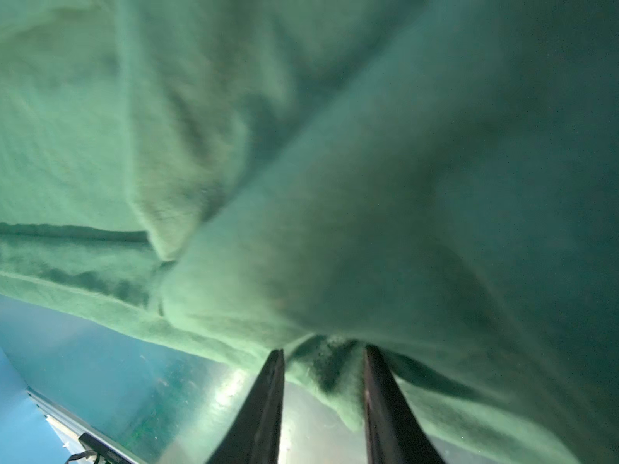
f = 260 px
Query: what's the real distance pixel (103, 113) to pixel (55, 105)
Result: 1.3 inches
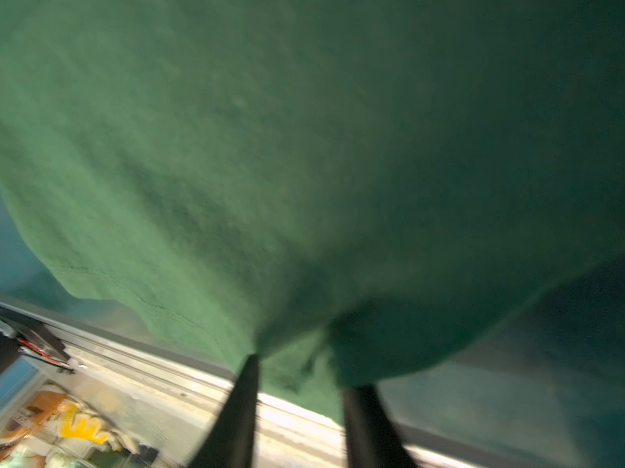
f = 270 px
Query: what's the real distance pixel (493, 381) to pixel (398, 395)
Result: 1.5 inches
